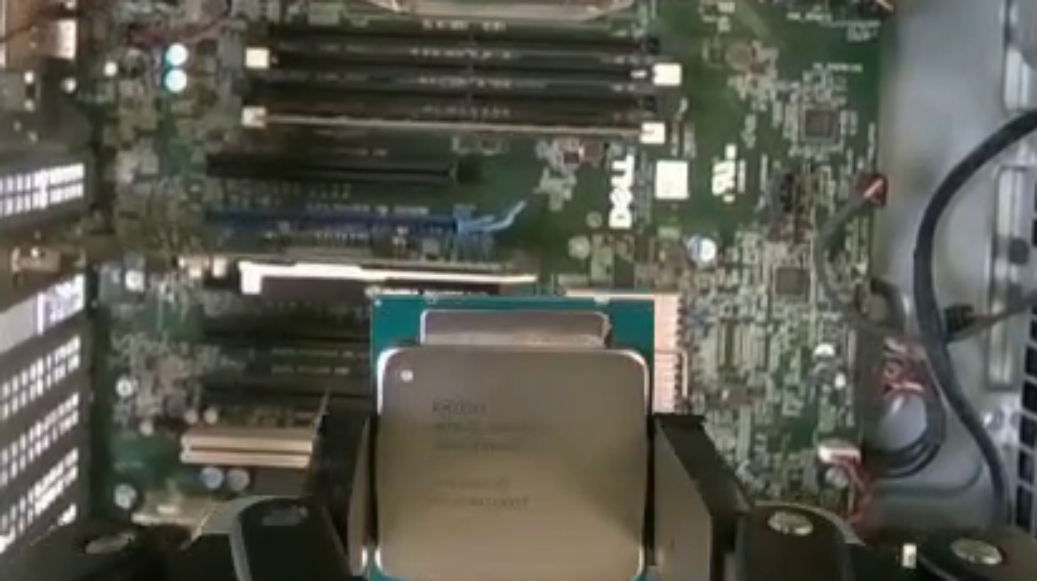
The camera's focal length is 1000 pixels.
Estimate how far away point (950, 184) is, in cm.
36.9
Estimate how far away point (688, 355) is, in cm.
36.9
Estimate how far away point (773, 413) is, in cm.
37.0
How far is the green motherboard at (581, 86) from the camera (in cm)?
36.7
